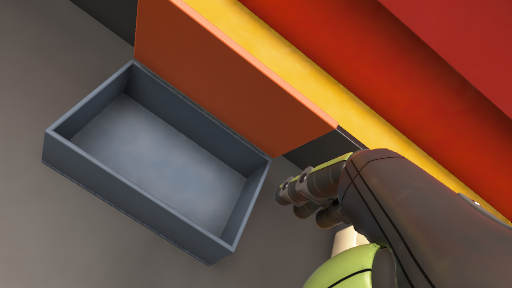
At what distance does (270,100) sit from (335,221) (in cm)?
13.0

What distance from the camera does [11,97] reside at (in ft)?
1.104

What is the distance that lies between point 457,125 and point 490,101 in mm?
82

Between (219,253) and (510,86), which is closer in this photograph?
(219,253)

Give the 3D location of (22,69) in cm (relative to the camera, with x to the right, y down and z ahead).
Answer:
(-25.4, -8.1, 35.8)

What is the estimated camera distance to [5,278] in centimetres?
26.3

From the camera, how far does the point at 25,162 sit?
0.313 meters

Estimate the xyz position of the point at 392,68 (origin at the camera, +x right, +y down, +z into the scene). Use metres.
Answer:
(0.191, -0.106, 0.459)

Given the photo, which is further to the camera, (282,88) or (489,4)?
(489,4)

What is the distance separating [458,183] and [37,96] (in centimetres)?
61.0

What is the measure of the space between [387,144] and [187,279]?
33.3 centimetres

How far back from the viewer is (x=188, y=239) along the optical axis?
12.82 inches

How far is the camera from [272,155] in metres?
0.394

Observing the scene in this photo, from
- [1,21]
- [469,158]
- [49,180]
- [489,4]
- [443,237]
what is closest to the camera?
[443,237]

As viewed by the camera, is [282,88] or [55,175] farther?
[55,175]

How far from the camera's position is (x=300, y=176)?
18.8cm

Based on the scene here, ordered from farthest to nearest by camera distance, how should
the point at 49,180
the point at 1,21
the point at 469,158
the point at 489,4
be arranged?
the point at 469,158, the point at 1,21, the point at 489,4, the point at 49,180

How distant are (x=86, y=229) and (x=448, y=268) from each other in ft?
1.045

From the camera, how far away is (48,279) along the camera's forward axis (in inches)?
10.91

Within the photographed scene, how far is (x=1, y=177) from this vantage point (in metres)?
0.297

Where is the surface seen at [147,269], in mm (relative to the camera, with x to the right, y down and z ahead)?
(-106, 123, 322)

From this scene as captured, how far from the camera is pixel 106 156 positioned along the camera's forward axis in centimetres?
35.2

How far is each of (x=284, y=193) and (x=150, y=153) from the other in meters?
0.230
